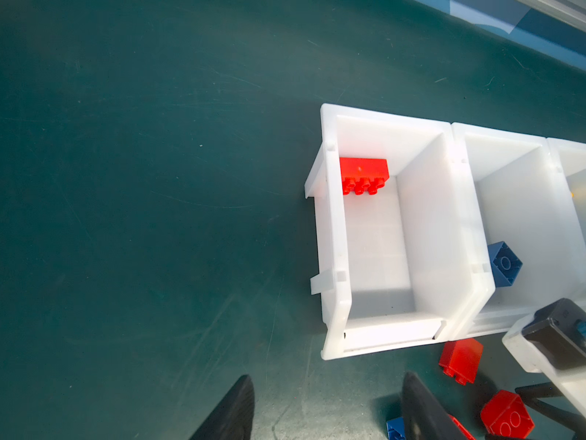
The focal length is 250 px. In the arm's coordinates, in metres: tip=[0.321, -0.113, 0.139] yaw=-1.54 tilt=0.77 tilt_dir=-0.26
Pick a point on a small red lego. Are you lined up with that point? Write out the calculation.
Small red lego: at (505, 417)
Going straight down, the gripper lands at: (284, 339)
Gap right in the picture ≈ 0.207 m
Gap up in the picture ≈ -0.069 m
Picture right, in the arm's axes = (cos(yaw), sin(yaw)) = (cos(-1.54), sin(-1.54)) = (0.031, -1.000)
Picture up, in the arm's axes = (-sin(yaw), cos(yaw)) = (1.000, 0.031)
Move = gap right × picture right + gap up × picture up = 0.207 × (0.031, -1.000) + (-0.069) × (1.000, 0.031) = (-0.063, -0.209) m
Target = tip + move = (0.321, -0.113) + (-0.063, -0.209) = (0.258, -0.322) m
Length of the move = √((-0.063)² + (-0.209)²) = 0.218 m
Lined up (within 0.02 m)? 0.218 ≥ 0.02, so no
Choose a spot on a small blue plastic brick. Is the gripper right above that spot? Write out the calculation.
Small blue plastic brick: at (505, 264)
Going straight down, the gripper lands at: (284, 339)
Gap right in the picture ≈ 0.219 m
Gap up in the picture ≈ 0.063 m
Picture right, in the arm's axes = (cos(yaw), sin(yaw)) = (cos(-1.54), sin(-1.54)) = (0.031, -1.000)
Picture up, in the arm's axes = (-sin(yaw), cos(yaw)) = (1.000, 0.031)
Move = gap right × picture right + gap up × picture up = 0.219 × (0.031, -1.000) + 0.063 × (1.000, 0.031) = (0.070, -0.217) m
Target = tip + move = (0.321, -0.113) + (0.070, -0.217) = (0.391, -0.330) m
Length of the move = √(0.070² + (-0.217)²) = 0.228 m
Lined up (within 0.02 m)? 0.228 ≥ 0.02, so no
